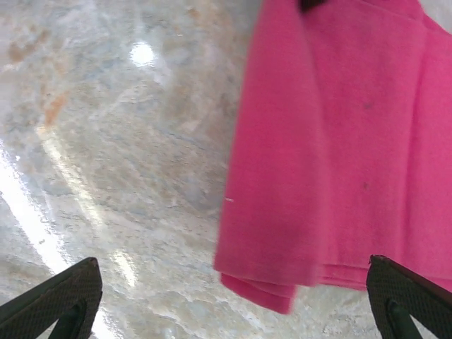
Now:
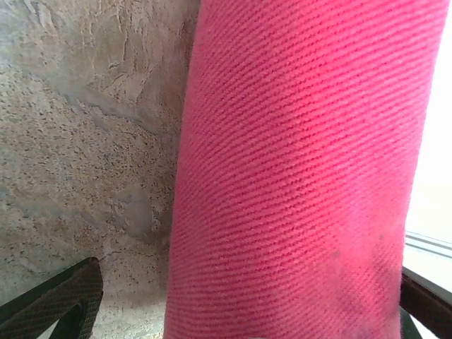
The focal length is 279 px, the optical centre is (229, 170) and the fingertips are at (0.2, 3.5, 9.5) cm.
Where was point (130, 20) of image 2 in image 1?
[190, 98]
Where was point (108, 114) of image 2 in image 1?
[178, 138]
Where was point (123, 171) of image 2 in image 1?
[183, 165]
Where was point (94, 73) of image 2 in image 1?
[172, 121]
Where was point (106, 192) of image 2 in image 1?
[174, 173]
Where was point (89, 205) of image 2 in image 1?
[166, 178]
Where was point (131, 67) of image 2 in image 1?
[190, 117]
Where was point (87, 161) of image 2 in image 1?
[167, 157]
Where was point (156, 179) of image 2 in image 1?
[204, 173]
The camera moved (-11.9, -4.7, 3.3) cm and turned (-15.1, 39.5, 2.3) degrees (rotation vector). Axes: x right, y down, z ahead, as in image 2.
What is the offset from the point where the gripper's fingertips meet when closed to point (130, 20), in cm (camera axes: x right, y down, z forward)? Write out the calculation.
Match in image 1: (190, 98)
Lens distortion: small
With the camera's turn undone = (190, 98) rotated by (15.1, -39.5, -2.3) degrees = (-117, -48)
Shift in x = -117 - 130 = -247 px
Pixels from centre = -117 - 229 = -346 px
Depth = (focal length * move right - pixels from centre * move ahead) / shift = (279 * (-11.9) - (-346) * 3.3) / (-247) = (-3320.1 - (-1141.8)) / (-247) = -2178.3 / (-247) = 8.8 cm
Right of the camera = (x - centre x) * depth / focal length = (130 - 229) * 8.8 / 279 = -3.1 cm
Down from the camera = (y - centre y) * depth / focal length = (20 - 170) * 8.8 / 279 = -4.7 cm
Offset = (right, down, depth) - fingertips = (-3.1, -4.7, 8.8) - (0.2, 3.5, 9.5) = (-3.3, -8.2, -0.7) cm
Is that point where the fingertips would close? no
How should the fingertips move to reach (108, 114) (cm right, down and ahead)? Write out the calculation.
Match in image 1: (178, 138)
Lens distortion: small
With the camera's turn undone = (178, 138) rotated by (15.1, -39.5, -2.3) degrees = (-130, 23)
Shift in x = -130 - 108 = -238 px
Pixels from centre = -130 - 229 = -359 px
Depth = (focal length * move right - pixels from centre * move ahead) / shift = (279 * (-11.9) - (-359) * 3.3) / (-238) = (-3320.1 - (-1184.7)) / (-238) = -2135.4 / (-238) = 9.0 cm
Right of the camera = (x - centre x) * depth / focal length = (108 - 229) * 9.0 / 279 = -3.9 cm
Down from the camera = (y - centre y) * depth / focal length = (114 - 170) * 9.0 / 279 = -1.8 cm
Offset = (right, down, depth) - fingertips = (-3.9, -1.8, 9.0) - (0.2, 3.5, 9.5) = (-4.1, -5.3, -0.5) cm
Is that point where the fingertips would close? no
